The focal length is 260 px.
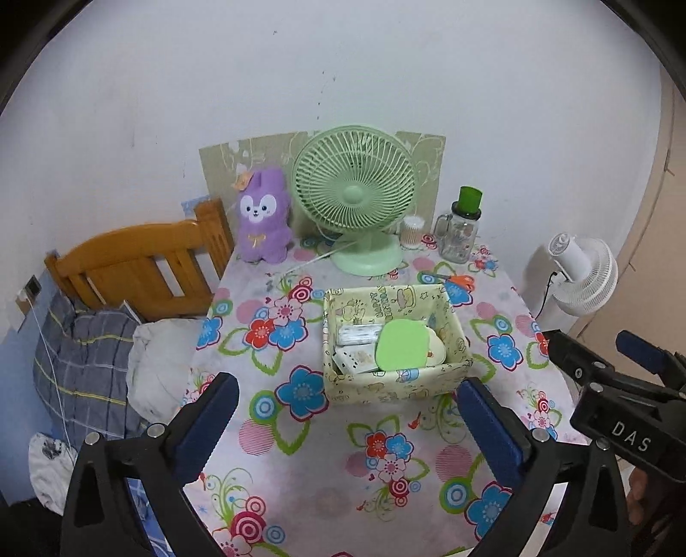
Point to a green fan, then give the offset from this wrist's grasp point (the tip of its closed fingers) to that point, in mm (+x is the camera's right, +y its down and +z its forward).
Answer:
(354, 189), offset (13, -210, 262)

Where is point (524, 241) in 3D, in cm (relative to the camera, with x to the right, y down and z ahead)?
(61.5, -20.2, 74.5)

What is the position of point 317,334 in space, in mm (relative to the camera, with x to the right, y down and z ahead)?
(-51, 63, 471)

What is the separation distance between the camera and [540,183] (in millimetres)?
586

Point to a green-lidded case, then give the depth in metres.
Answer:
[403, 345], 0.366 metres

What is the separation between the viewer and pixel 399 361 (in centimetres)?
35.1

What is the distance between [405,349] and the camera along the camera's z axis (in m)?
0.360

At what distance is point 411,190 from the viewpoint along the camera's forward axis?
416 millimetres

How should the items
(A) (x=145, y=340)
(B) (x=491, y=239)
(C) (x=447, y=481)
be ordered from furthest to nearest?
(B) (x=491, y=239), (A) (x=145, y=340), (C) (x=447, y=481)

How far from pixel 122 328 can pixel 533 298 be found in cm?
164.0

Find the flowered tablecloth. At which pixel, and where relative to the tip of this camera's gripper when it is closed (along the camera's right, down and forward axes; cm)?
[300, 471], offset (-6.2, 20.3, 17.3)

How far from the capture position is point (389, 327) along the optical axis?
15.31 inches

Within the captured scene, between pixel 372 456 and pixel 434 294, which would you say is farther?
pixel 434 294

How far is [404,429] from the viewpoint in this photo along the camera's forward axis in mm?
345

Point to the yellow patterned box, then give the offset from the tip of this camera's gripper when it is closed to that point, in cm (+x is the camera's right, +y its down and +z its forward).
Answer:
(386,388), offset (5.2, 8.0, 19.3)

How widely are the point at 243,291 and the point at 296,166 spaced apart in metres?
0.296

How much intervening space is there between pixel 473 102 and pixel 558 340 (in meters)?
0.617

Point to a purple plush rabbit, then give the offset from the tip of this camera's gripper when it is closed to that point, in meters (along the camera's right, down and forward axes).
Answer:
(262, 217), offset (-0.188, -0.220, 0.418)

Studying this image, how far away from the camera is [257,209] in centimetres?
54.4

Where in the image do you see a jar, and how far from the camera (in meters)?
(461, 232), 0.548 meters

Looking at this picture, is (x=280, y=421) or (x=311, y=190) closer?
(x=280, y=421)

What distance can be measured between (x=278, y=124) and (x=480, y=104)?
0.484 m

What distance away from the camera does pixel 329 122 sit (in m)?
0.488
